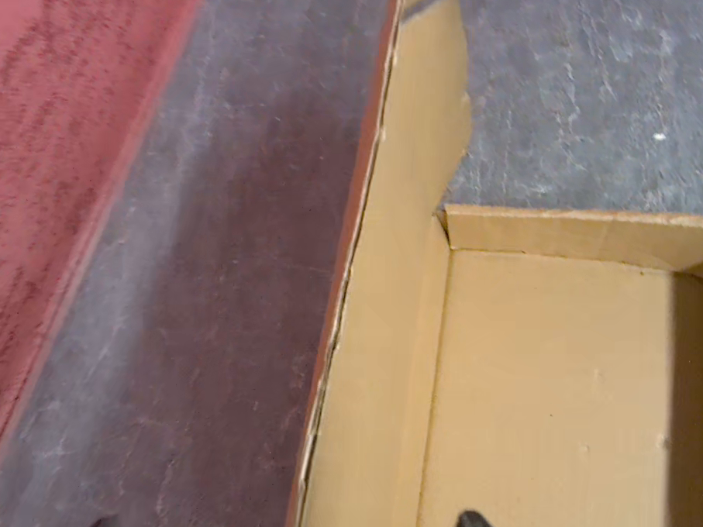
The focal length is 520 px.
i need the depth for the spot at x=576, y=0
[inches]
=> Approximately 17.1 inches.
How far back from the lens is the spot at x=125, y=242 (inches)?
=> Looks like 18.4 inches.
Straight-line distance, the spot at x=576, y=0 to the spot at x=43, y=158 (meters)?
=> They're about 0.464 meters apart.
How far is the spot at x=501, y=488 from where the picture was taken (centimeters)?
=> Maybe 33.4 centimeters.
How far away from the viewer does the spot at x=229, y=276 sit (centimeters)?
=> Somewhere near 42.9 centimeters.
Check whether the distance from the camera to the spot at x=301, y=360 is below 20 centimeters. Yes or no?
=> No
